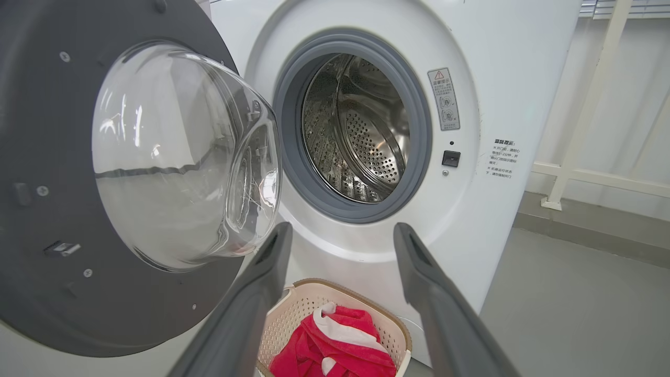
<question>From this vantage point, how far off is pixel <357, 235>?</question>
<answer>538 mm</answer>
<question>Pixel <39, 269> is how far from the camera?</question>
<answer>192 mm</answer>
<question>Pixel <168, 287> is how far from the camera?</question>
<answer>308 mm</answer>
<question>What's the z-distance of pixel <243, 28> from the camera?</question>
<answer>483 mm</answer>
